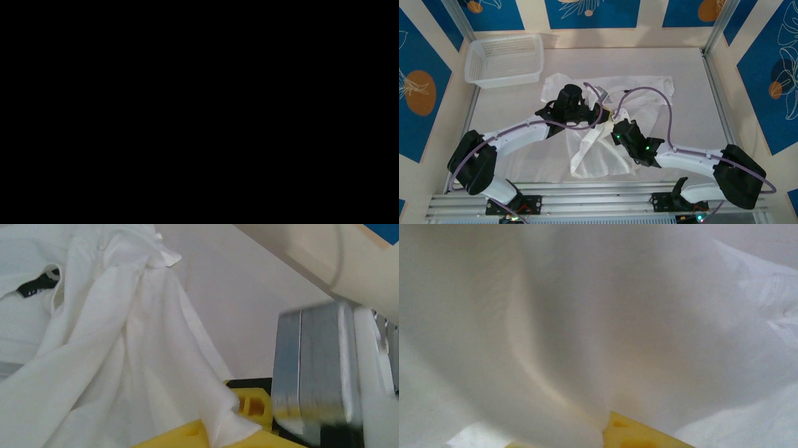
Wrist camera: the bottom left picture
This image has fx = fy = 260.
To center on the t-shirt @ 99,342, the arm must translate left.
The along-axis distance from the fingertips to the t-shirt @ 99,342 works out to 16.2 cm.
